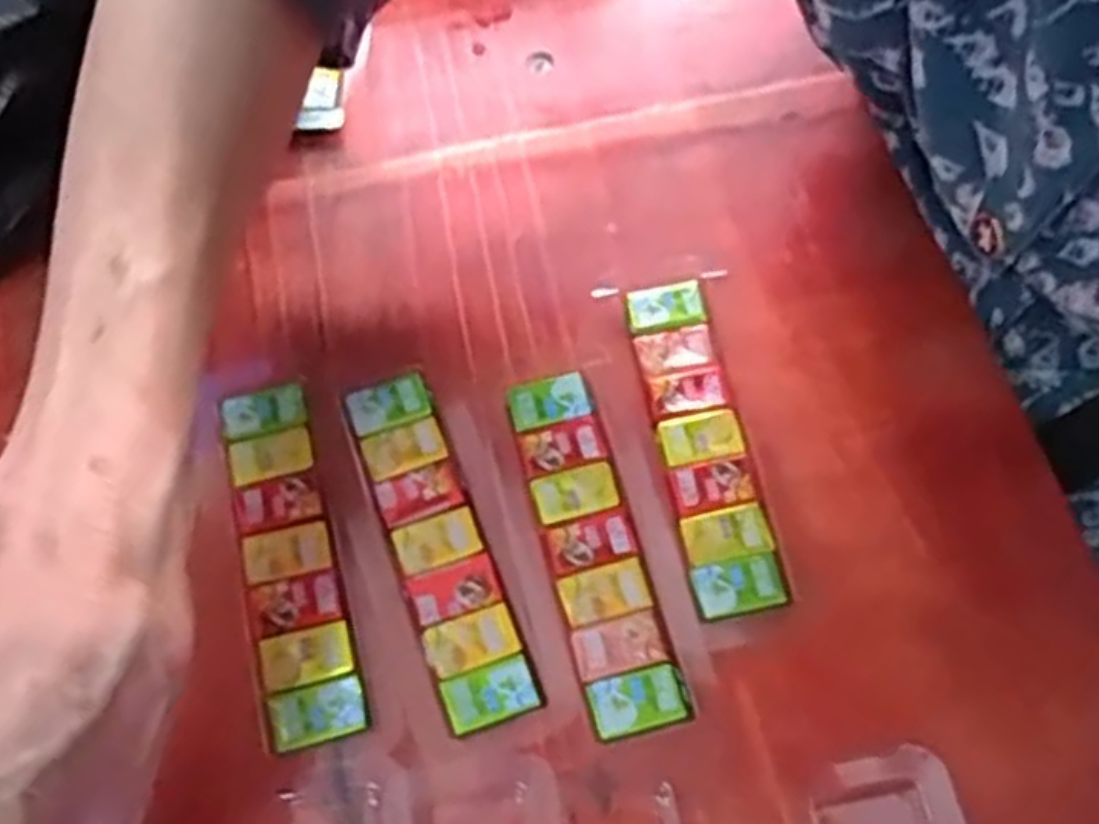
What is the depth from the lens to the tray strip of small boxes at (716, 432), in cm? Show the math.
Edge pixels: (658, 285), (747, 615)
Actual size across the line of sight ~ 10.8 cm
Apparent size = sqrt((747 - 658)**2 + (615 - 285)**2) = 342 px
Focal length ~ 1030 px
Depth = focal length * actual size / apparent size = 1030 * 10.8 / 342 = 32.5 cm
